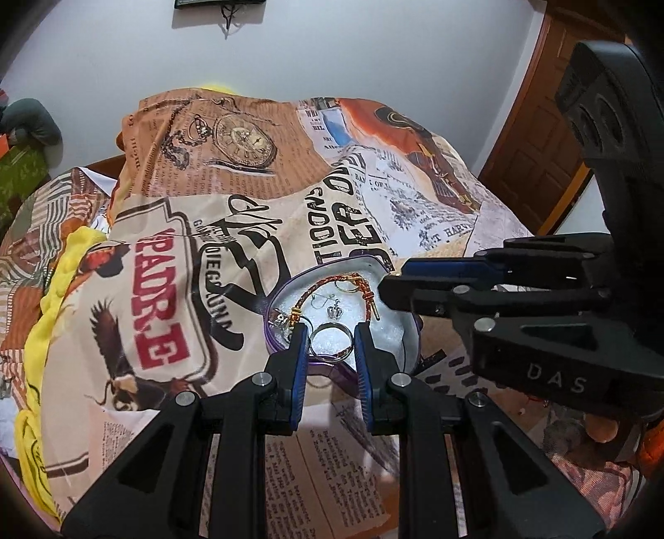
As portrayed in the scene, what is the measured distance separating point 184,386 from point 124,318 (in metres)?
0.06

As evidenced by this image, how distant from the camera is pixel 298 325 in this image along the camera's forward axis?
11.7 cm

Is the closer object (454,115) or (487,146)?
(454,115)

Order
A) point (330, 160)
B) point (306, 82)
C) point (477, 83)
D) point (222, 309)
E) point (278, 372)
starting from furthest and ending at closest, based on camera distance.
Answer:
point (477, 83) > point (306, 82) > point (330, 160) > point (222, 309) > point (278, 372)

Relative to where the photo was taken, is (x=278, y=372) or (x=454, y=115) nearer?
(x=278, y=372)

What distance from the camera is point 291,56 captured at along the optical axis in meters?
0.89

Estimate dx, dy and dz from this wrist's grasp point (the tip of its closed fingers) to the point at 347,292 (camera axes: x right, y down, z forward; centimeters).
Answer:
(1.1, -1.7, 4.7)

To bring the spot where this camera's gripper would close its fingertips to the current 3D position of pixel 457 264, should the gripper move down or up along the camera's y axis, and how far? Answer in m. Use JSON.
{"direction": "up", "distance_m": 0.036}

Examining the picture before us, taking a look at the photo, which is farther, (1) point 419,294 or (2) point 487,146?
(2) point 487,146

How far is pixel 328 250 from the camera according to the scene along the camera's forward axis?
0.23 metres

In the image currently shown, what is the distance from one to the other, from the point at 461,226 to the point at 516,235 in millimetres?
138

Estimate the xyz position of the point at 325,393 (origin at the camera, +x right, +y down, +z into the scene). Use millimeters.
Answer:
(-5, 83, 152)

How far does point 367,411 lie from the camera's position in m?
0.07

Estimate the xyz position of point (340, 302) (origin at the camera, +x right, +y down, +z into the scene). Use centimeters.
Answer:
(0.5, 2.4, 17.3)

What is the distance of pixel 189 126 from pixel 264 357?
377mm

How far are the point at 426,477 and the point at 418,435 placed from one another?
0.045 feet

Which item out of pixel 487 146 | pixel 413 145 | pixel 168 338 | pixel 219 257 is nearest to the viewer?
pixel 168 338

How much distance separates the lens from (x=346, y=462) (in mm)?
116

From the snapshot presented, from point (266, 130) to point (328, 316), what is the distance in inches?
17.38

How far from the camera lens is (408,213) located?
28.1 centimetres

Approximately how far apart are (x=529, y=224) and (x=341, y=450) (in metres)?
2.02

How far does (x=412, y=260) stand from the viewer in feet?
0.47

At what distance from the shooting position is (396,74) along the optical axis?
1103mm

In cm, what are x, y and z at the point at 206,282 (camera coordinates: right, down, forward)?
(-9.4, 1.1, 17.3)

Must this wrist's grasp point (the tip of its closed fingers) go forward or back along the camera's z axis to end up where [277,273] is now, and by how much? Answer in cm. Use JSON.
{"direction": "forward", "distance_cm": 7.0}

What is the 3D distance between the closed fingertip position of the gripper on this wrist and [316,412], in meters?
0.06

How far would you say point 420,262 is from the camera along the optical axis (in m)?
0.14
